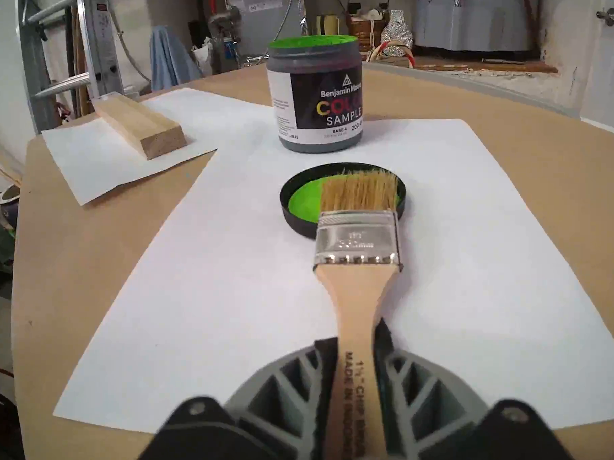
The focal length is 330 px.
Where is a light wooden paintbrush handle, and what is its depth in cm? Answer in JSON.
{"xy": [357, 287], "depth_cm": 12.4}
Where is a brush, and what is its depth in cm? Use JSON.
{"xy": [357, 259], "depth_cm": 13.0}
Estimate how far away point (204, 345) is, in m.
0.125
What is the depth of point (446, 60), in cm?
144.8
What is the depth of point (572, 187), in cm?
20.8
